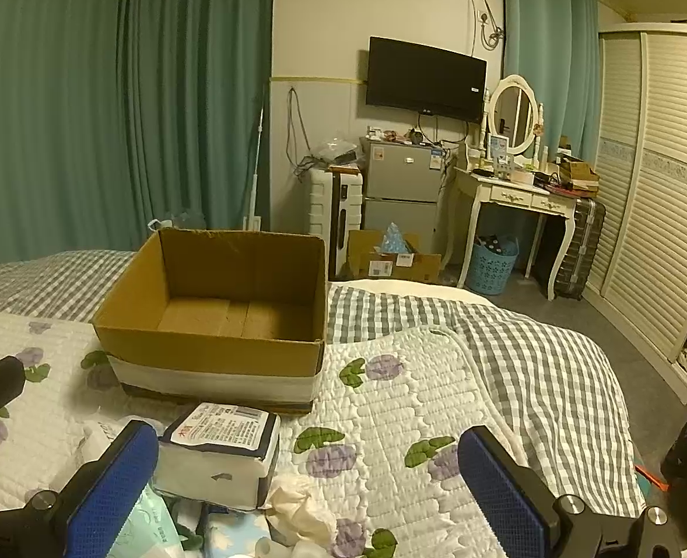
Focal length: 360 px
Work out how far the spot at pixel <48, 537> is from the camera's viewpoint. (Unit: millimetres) The depth is 38mm.
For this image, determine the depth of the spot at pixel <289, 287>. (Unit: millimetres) That's 473mm.
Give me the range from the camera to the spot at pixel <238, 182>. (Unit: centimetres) The depth is 210.4cm.
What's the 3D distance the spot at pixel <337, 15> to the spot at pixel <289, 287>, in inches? ~77.8in
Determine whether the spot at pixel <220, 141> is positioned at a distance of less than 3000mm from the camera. Yes
